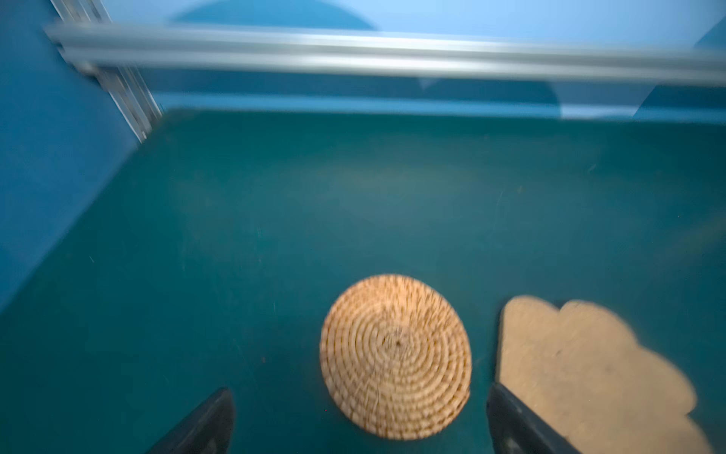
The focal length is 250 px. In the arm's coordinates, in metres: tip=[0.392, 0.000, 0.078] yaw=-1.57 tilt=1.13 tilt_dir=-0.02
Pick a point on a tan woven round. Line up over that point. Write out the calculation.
Tan woven round: pixel (395, 355)
Going straight down, the gripper lands at: (352, 421)
Gap right in the image ≈ 0.028 m
Gap up in the image ≈ 0.034 m
Image right, in the arm's axes = (cos(yaw), sin(yaw)) = (cos(-1.57), sin(-1.57)) = (0.001, -1.000)
Image up, in the arm's axes = (-sin(yaw), cos(yaw)) = (1.000, 0.001)
Move = gap right × image right + gap up × image up = 0.028 × (0.001, -1.000) + 0.034 × (1.000, 0.001) = (0.034, -0.028) m
New position = tip + move = (0.392, 0.000) + (0.034, -0.028) = (0.426, -0.028) m
Length of the move = √(0.034² + (-0.028)²) = 0.044 m
Lined up to begin with (within 0.02 m)? 0.044 ≥ 0.02, so no
